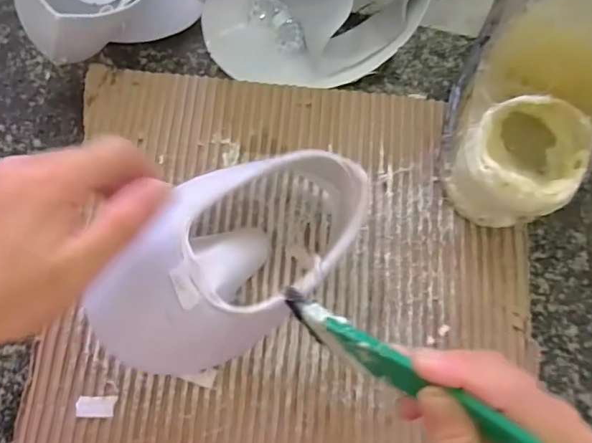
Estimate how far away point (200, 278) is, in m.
0.257
